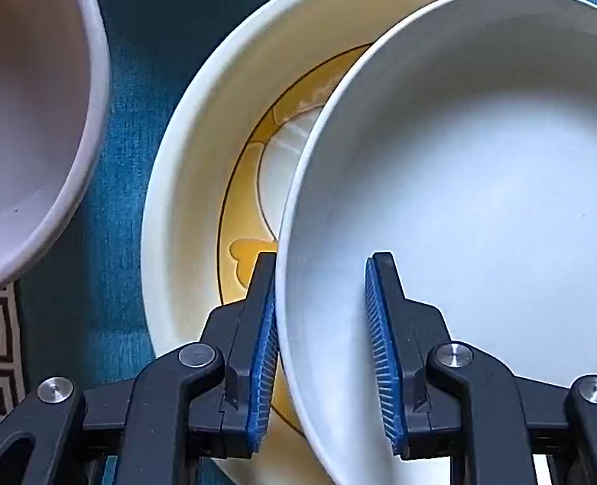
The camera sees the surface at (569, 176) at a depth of 14.6 centimeters.
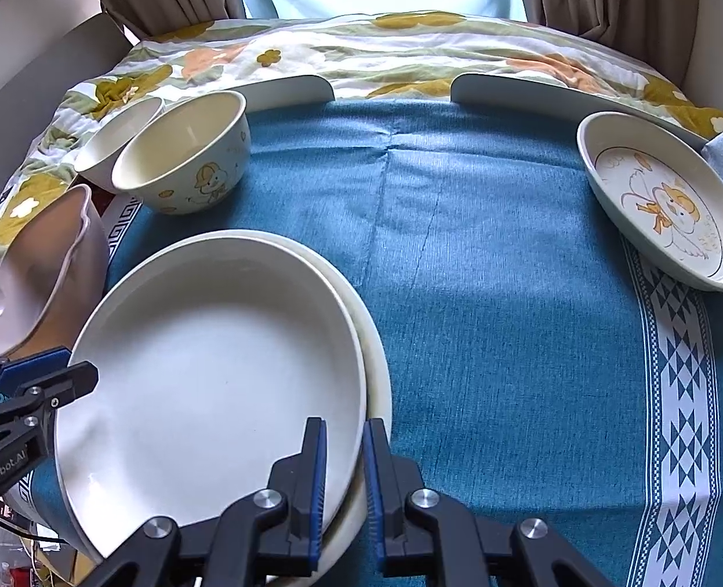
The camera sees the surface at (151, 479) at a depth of 13.2 centimeters.
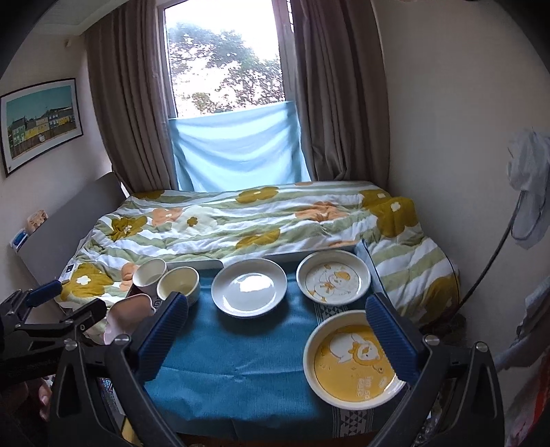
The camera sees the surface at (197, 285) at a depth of 45.6 centimeters.
